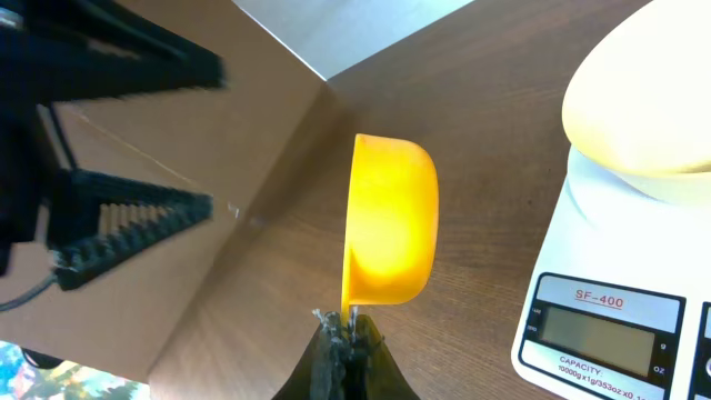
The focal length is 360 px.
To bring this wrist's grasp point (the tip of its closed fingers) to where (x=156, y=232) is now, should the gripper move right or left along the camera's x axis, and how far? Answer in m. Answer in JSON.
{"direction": "left", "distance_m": 0.104}

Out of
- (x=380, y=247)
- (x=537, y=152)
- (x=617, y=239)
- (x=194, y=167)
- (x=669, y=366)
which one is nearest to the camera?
(x=380, y=247)

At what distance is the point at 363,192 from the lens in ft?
0.314

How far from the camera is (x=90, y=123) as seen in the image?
2.278ft

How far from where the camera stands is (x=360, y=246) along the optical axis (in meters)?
0.096

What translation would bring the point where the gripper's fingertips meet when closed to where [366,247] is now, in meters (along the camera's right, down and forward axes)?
(0.004, -0.022, 0.001)

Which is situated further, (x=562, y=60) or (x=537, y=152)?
(x=562, y=60)

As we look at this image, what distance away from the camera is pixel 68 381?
1.725 metres

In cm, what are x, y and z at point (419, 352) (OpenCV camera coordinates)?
(5.2, 12.0, 28.0)

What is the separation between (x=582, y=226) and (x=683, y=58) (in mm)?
103

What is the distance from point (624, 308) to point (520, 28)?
360 millimetres

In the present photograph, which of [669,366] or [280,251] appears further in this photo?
[280,251]

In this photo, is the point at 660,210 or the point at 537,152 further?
the point at 537,152

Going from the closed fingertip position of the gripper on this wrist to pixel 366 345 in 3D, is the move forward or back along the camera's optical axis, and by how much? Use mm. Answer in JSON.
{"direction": "back", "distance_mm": 21}

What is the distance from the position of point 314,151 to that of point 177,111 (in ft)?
1.066

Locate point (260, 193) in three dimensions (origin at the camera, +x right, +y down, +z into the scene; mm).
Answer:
(-215, -13, 845)

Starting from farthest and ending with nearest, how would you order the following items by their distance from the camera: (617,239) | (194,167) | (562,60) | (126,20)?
(194,167) → (562,60) → (617,239) → (126,20)

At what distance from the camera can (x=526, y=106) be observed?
345mm

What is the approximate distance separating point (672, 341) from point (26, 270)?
0.883 metres

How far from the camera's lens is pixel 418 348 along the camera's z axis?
28.4cm

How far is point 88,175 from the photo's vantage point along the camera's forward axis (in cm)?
19.5

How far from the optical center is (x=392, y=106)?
1.865 feet

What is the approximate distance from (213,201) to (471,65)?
613 mm

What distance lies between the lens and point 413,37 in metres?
0.668

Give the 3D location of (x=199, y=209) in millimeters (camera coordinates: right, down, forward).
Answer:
(-88, 6, 207)

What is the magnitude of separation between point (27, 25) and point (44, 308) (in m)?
0.771

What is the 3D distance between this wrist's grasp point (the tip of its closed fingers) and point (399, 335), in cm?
22.9
